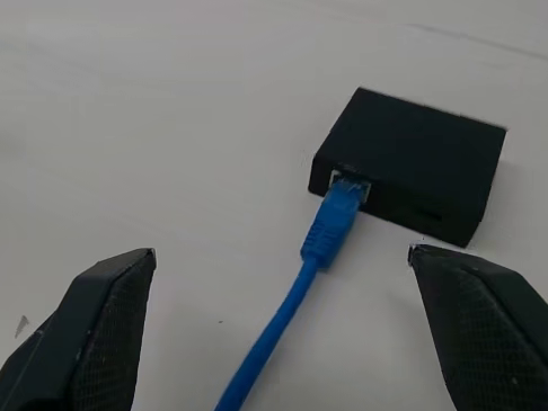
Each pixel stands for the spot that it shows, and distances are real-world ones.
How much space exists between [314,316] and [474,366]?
0.225 feet

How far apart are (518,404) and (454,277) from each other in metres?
0.025

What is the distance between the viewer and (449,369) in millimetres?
86

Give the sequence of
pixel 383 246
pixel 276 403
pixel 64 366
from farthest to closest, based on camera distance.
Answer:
pixel 383 246
pixel 276 403
pixel 64 366

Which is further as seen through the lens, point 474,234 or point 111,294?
point 474,234

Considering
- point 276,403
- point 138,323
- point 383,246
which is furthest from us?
point 383,246

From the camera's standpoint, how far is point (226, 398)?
0.115 metres

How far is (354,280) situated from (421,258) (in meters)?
0.051

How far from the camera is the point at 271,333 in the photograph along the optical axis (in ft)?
0.419

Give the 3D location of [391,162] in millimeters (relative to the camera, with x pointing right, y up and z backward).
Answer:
(41, 15, -158)

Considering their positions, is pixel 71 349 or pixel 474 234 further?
pixel 474 234

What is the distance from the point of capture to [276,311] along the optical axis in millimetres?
142

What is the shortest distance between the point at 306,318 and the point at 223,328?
0.026 metres

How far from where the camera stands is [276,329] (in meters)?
0.129

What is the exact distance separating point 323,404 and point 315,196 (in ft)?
0.264

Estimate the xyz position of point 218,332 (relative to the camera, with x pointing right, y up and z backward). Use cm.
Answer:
(-1.7, -3.9, -13.5)

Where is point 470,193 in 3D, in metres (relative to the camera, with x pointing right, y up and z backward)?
(0.064, 0.004, -0.150)

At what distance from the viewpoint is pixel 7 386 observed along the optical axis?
0.056 m

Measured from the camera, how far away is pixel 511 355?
2.67 inches

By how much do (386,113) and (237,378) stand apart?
11.3 cm

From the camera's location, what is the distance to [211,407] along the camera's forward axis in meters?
0.120

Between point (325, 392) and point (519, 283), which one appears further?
point (325, 392)

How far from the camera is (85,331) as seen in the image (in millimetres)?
63
